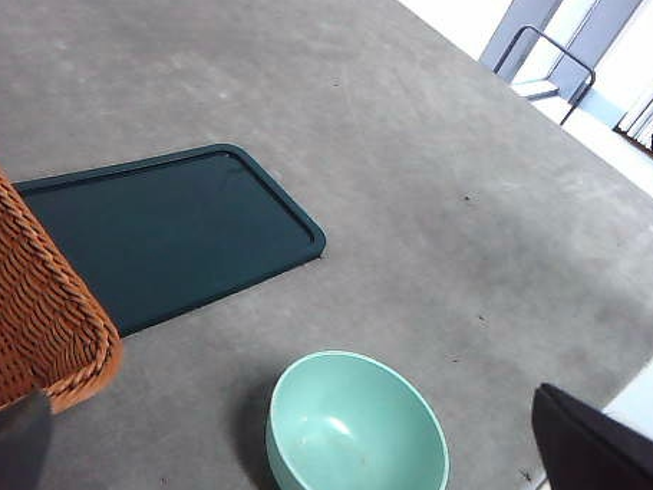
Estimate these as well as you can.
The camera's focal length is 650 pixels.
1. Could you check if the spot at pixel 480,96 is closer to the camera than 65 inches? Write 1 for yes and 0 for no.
1
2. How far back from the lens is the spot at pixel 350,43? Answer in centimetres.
It's roughly 98.5 centimetres from the lens.
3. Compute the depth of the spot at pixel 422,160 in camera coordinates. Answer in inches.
32.0 inches or so.
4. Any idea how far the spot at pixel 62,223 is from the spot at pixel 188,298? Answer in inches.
The distance is about 4.6 inches.
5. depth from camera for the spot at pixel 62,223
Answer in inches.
Roughly 19.9 inches from the viewpoint.
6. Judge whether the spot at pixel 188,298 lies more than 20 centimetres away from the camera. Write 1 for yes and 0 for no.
1
